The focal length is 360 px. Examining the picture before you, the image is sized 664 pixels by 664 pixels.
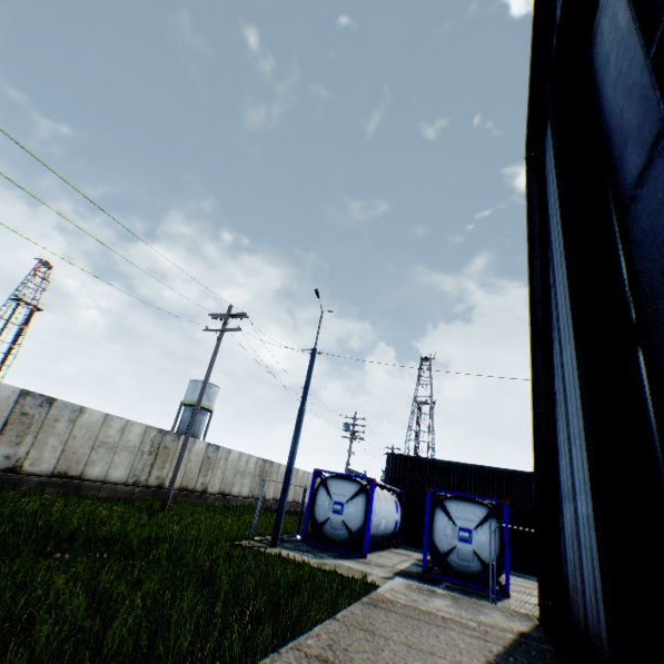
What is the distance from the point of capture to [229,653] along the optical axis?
14.0 feet

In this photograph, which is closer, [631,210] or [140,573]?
[631,210]

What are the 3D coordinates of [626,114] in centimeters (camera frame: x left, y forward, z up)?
(-426, 522, 316)

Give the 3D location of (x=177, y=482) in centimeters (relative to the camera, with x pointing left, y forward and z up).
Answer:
(888, 2025, -860)

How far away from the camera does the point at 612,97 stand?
5.81m

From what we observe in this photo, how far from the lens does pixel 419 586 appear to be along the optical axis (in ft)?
27.7

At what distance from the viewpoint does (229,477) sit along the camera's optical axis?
24.4 metres

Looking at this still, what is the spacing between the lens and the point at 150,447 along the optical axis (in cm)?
1860

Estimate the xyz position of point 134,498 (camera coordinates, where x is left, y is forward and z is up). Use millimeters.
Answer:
(9926, 17654, -8344)

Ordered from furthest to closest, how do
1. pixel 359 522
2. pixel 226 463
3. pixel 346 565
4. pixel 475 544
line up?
pixel 226 463 > pixel 359 522 > pixel 475 544 > pixel 346 565

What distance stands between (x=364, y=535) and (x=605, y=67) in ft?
52.5

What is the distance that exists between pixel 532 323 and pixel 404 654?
7.31 m

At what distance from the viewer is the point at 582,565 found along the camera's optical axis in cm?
560

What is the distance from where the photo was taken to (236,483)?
2512 cm

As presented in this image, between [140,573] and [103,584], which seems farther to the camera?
[140,573]

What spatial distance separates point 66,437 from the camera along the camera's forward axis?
582 inches

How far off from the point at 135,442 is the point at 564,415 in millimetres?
18464

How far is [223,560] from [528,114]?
1338cm

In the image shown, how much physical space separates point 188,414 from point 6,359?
156 ft

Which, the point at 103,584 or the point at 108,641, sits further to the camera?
the point at 103,584

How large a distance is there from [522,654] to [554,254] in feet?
23.6

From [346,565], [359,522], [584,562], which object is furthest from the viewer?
[359,522]

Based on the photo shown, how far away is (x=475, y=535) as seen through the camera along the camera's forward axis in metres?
13.3
